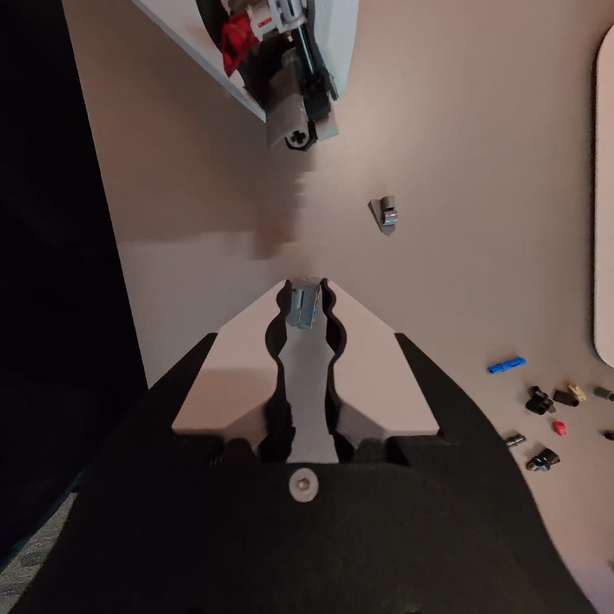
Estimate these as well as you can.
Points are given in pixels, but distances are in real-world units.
A straight line from the spot at pixel (288, 269) to the spot at pixel (457, 239) would be 4.4 inches long.
In this image, the depth of the spot at pixel (288, 269) is roughly 6.4 inches.
Measured from the camera, the closer of the spot at pixel (16, 586) and the spot at pixel (16, 374) is the spot at pixel (16, 374).
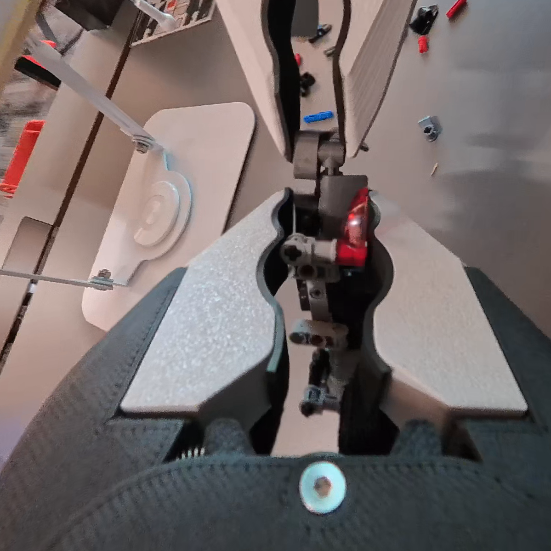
A straight line from the spot at pixel (92, 53) to the spot at pixel (321, 212) would be 23.8 inches long.
In this image, the depth of the spot at pixel (509, 86) is roughly 7.3 inches.
Measured from the camera, the closer of the spot at pixel (332, 80) and the spot at pixel (392, 112) is the spot at pixel (392, 112).
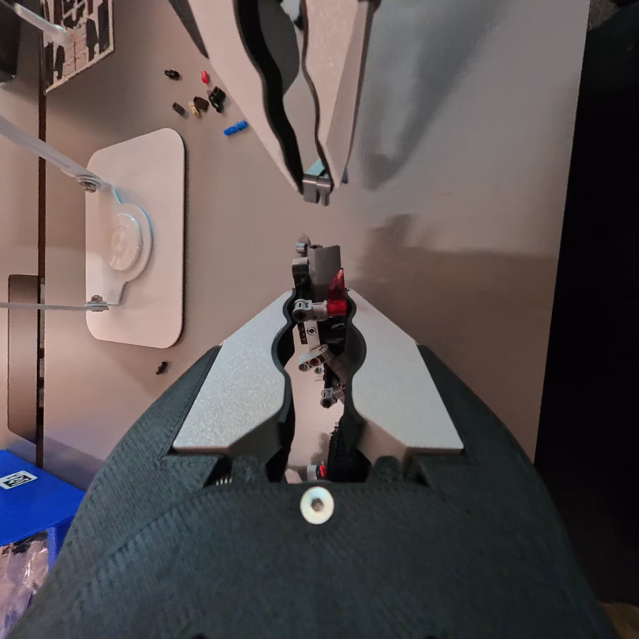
A straight line from the spot at pixel (55, 119) to the spot at pixel (468, 320) would be 22.0 inches long.
In this image, the depth of the spot at pixel (39, 444) is roughly 16.0 inches.
Measured from the camera, the closer of the spot at pixel (27, 30) and the spot at pixel (362, 280) is the spot at pixel (362, 280).
